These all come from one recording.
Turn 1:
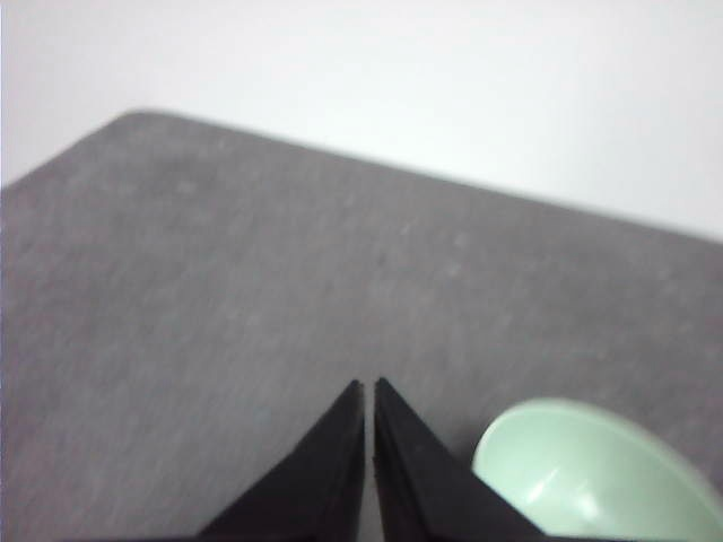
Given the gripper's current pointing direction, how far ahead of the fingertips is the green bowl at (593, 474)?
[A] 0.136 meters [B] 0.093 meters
A
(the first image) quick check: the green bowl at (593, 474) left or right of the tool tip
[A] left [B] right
B
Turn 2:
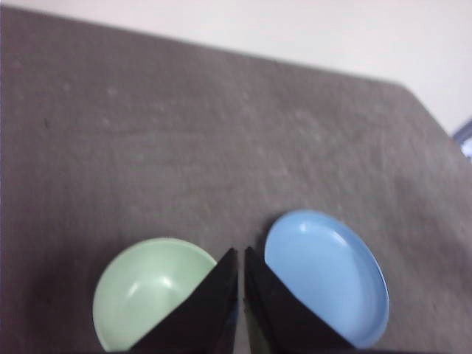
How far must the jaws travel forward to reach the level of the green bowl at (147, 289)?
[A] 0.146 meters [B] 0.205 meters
B
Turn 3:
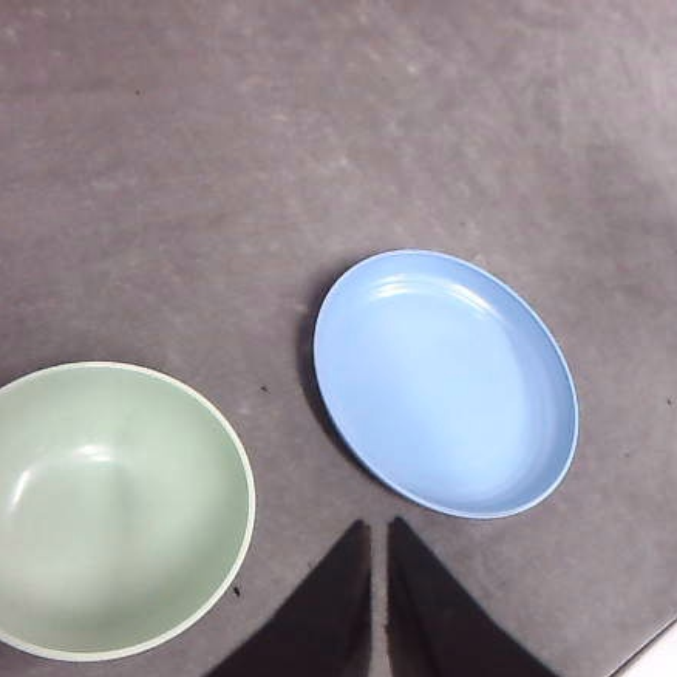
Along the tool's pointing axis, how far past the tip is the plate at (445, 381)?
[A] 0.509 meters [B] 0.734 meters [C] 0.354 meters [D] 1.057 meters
C
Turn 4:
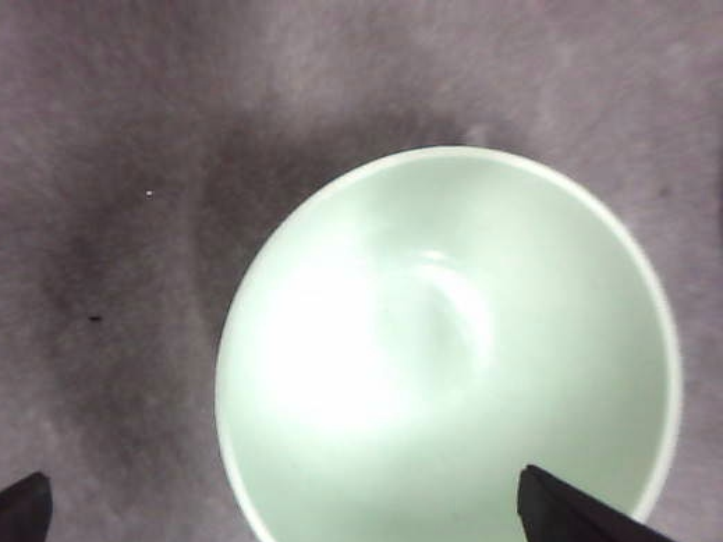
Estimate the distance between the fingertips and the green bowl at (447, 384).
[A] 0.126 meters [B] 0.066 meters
A
